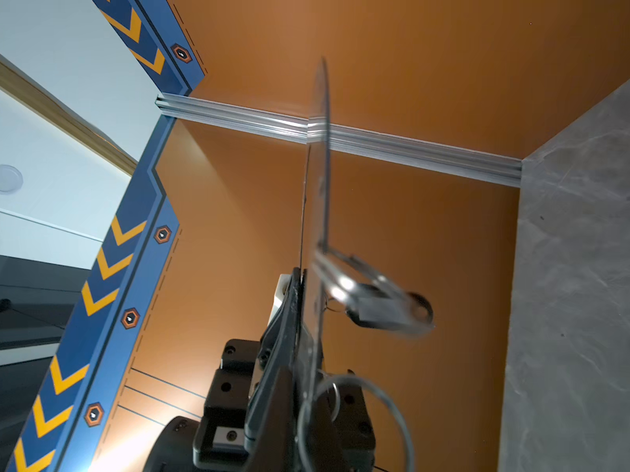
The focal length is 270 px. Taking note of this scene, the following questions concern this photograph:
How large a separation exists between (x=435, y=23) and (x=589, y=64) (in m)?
0.22

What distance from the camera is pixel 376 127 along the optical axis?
634mm

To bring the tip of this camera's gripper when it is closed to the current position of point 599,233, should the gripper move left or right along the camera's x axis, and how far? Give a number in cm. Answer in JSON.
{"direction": "right", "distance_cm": 40.5}

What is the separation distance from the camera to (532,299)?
0.50m

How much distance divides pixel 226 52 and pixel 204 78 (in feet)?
0.40

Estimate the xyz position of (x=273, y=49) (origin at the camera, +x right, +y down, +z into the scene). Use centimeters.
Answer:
(-8.3, -33.9, 50.0)

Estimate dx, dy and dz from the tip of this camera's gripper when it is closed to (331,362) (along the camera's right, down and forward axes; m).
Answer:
(0.040, 0.199, 0.471)

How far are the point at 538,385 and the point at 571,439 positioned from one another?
7.5cm

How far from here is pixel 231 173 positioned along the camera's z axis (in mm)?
679

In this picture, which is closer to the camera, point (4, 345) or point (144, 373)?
point (144, 373)

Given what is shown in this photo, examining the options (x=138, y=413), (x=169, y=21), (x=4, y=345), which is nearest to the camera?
(x=169, y=21)

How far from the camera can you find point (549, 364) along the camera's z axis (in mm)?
434

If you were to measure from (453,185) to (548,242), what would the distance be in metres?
0.21

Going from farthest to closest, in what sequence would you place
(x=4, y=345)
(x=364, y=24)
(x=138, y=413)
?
(x=4, y=345), (x=138, y=413), (x=364, y=24)

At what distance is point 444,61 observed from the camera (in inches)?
17.59

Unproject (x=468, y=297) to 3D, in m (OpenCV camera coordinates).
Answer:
(0.320, 0.120, 0.586)

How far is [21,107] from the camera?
1191 millimetres

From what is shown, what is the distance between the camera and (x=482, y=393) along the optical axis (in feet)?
1.79

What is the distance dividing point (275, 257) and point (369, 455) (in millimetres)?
499

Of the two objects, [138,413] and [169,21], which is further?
[138,413]

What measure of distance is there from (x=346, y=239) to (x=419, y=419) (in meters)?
0.36

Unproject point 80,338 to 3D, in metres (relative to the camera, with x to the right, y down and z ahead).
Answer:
(-0.555, 0.227, 0.594)

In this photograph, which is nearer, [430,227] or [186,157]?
[430,227]

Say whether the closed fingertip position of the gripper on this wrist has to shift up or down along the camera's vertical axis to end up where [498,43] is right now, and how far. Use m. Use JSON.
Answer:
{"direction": "up", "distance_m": 0.314}

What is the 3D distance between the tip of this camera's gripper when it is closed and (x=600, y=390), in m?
0.46

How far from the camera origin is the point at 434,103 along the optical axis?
53.1 cm

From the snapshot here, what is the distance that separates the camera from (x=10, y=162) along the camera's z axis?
3.950ft
